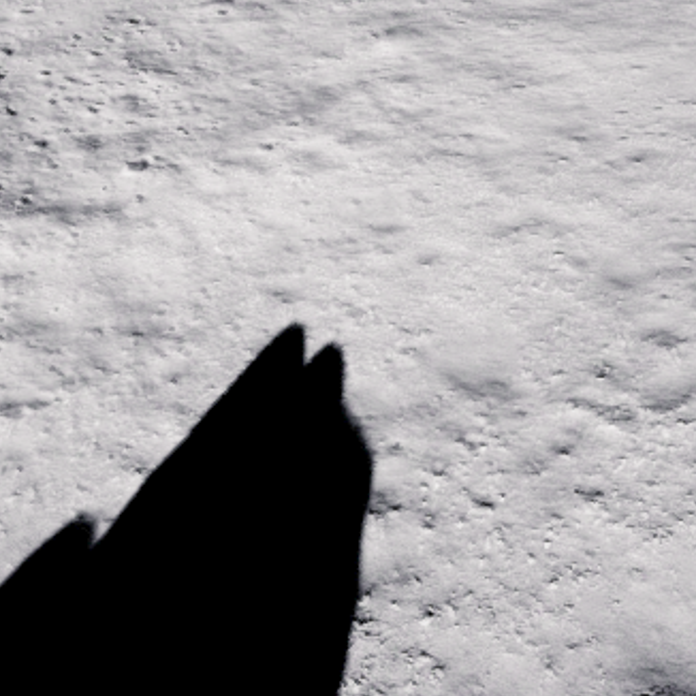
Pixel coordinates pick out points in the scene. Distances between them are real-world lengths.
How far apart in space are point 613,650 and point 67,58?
722 inches

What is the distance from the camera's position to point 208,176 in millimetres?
14042

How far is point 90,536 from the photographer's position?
955cm

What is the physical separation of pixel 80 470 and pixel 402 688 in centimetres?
538

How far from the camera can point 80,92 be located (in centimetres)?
1707

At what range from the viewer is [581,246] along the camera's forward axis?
10191mm

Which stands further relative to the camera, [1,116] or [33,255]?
[1,116]

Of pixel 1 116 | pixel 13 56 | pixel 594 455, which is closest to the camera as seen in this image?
pixel 594 455

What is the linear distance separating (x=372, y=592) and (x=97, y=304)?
7241 mm

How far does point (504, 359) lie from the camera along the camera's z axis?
9.30 metres

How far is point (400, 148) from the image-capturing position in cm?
1318

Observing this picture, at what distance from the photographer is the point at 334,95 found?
586 inches

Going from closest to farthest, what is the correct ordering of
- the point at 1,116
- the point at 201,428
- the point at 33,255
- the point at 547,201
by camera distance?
the point at 201,428 → the point at 547,201 → the point at 33,255 → the point at 1,116

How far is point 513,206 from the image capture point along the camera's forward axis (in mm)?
11231

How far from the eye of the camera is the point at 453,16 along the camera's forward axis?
16.1 meters

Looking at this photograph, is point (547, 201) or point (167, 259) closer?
point (547, 201)

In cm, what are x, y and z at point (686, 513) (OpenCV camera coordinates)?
(360, 174, 711)

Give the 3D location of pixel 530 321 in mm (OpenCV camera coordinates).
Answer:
(2636, -395, 9588)

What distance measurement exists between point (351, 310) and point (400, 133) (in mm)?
4677

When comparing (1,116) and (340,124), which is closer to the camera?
(340,124)

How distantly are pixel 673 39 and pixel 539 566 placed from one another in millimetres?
11691

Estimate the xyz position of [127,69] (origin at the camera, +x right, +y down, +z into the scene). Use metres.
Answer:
(-5.45, -7.06, 17.40)

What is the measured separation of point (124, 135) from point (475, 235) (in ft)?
28.8
